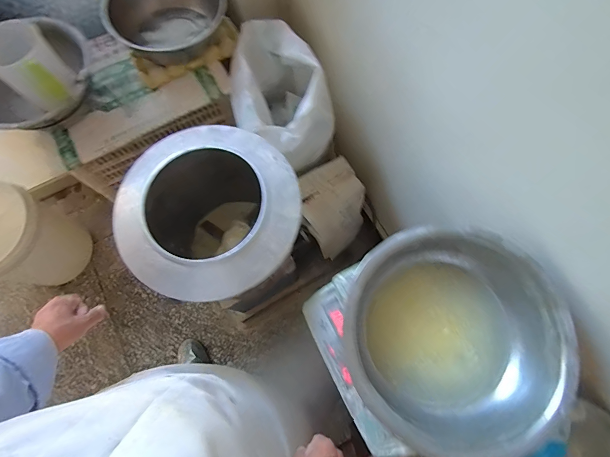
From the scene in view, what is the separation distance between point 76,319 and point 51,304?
0.139 feet

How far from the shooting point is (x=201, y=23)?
3.119 feet

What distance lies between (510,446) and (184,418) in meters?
0.448

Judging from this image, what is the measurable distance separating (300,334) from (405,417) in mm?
778

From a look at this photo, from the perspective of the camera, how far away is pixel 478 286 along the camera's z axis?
59.2cm

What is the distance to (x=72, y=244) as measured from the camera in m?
1.298

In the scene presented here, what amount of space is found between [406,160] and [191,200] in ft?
2.434

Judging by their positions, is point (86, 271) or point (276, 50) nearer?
point (276, 50)

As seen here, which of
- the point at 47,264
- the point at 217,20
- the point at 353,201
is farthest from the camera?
the point at 47,264

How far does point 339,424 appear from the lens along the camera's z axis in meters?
1.146

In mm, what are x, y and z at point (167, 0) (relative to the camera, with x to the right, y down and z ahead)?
(-352, -585, 880)

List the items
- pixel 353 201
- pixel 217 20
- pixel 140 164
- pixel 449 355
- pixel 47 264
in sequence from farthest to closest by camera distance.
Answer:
pixel 47 264 → pixel 353 201 → pixel 217 20 → pixel 140 164 → pixel 449 355

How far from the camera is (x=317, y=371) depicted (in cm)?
124.3

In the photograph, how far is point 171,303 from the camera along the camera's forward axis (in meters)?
1.314

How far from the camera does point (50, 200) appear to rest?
54.55 inches

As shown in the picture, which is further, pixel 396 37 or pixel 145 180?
pixel 396 37

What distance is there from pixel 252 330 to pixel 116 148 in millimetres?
761

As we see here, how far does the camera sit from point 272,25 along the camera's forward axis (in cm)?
88.4

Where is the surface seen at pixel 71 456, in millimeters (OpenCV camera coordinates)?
(-144, 140, 219)

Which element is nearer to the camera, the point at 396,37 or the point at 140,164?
the point at 140,164

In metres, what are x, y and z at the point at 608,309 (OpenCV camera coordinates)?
(0.644, 0.172, 0.739)

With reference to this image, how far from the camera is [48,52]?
0.741 m

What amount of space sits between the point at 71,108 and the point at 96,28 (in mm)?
305
